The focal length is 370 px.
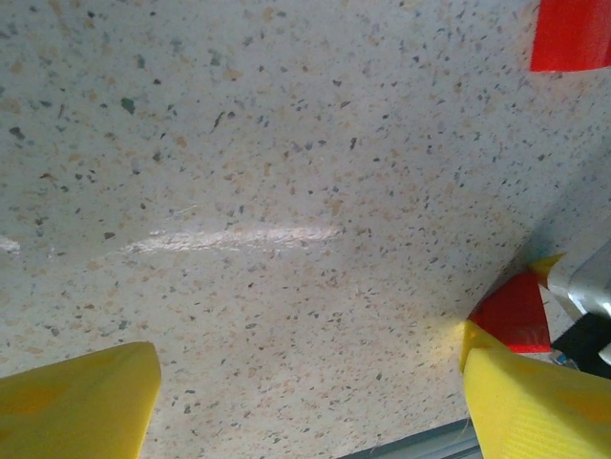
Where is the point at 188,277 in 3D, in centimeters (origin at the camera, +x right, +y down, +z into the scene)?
(-4.1, 1.7, 13.1)

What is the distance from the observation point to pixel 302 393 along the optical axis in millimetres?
183

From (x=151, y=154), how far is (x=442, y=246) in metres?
0.132

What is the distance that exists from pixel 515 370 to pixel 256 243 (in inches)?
3.50

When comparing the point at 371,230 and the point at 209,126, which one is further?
the point at 371,230

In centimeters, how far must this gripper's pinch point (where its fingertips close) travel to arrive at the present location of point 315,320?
7.2

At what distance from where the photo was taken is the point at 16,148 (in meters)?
0.096

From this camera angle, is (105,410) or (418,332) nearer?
(105,410)

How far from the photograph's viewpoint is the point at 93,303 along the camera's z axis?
0.400 ft

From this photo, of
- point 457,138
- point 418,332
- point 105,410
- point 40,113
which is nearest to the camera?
point 105,410

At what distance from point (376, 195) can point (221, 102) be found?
0.069 m

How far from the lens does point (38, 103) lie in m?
0.094

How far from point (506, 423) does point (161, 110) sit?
0.113 meters

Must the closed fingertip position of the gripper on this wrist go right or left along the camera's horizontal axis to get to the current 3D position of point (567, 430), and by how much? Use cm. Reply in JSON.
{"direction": "right", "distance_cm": 4.0}

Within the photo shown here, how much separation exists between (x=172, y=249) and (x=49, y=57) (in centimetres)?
6.2

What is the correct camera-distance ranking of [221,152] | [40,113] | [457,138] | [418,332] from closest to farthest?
1. [40,113]
2. [221,152]
3. [457,138]
4. [418,332]

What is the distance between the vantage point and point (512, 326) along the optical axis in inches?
7.74

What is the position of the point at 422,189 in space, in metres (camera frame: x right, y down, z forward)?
(0.049, -0.016, 0.155)

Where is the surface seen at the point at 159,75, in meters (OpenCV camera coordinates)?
(-0.040, -0.042, 0.101)

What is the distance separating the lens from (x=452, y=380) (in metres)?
0.234

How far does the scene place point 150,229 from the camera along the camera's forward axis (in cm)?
11.8

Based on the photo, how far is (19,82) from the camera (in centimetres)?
9.0

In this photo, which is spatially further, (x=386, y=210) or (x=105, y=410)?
(x=386, y=210)

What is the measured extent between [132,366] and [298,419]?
0.133 m

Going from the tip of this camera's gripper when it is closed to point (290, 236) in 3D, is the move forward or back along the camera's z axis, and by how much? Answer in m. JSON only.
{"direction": "forward", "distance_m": 0.047}

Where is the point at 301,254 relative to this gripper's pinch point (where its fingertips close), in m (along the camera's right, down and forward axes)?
(-0.003, -0.024, 0.053)

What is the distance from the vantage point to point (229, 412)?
169 millimetres
